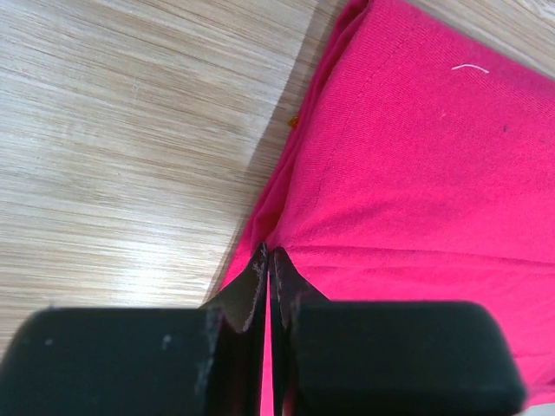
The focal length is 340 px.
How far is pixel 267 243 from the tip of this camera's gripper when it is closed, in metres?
0.004

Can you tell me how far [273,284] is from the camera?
10.1cm

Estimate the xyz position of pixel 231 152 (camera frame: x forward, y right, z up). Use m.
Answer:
(0.132, -0.018, 0.022)

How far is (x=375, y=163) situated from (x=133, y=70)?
0.322ft

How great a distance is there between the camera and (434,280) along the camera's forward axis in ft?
0.697

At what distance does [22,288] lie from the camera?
0.492 ft

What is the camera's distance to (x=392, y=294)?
21.2cm

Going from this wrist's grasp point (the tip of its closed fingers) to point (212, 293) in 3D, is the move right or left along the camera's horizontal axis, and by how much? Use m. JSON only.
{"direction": "left", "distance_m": 0.031}

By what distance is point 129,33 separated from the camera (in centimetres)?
9.9

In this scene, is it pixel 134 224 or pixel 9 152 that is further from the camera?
pixel 134 224

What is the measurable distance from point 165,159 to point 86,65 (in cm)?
3.9

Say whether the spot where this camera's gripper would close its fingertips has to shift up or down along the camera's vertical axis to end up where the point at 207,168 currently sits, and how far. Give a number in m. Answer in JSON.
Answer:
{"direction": "up", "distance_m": 0.034}

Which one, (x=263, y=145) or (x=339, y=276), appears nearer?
(x=263, y=145)

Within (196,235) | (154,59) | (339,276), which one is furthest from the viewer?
(339,276)

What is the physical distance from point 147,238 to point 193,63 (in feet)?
0.255

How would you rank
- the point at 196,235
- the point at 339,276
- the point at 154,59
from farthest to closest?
the point at 339,276 > the point at 196,235 > the point at 154,59

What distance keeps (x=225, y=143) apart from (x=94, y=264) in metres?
0.083

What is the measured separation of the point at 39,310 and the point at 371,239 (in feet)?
0.541

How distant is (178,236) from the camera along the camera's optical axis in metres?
0.152

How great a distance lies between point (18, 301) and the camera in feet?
0.505

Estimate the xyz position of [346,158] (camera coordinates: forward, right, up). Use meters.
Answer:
(0.140, 0.028, 0.021)

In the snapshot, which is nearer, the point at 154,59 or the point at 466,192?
the point at 154,59

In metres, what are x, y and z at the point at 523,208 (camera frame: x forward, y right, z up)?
(0.188, 0.137, 0.001)

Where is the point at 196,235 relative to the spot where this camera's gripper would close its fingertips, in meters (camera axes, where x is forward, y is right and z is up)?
(0.004, -0.034, 0.007)

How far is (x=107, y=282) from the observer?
0.522 ft

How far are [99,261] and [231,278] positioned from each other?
62 mm

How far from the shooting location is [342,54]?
0.114 m
